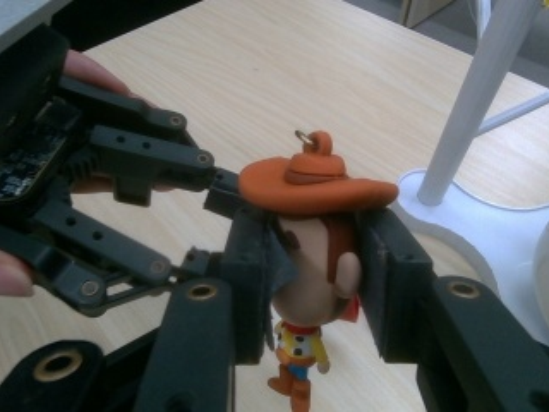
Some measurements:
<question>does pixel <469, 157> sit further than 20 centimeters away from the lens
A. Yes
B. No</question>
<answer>A. Yes</answer>
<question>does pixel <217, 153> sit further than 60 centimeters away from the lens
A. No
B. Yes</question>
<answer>A. No</answer>
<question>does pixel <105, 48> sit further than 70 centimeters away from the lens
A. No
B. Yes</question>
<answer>A. No</answer>
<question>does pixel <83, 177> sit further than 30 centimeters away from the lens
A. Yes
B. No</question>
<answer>B. No</answer>
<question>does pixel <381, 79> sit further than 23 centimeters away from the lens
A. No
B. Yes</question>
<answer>B. Yes</answer>
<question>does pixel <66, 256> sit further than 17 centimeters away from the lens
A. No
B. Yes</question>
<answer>A. No</answer>
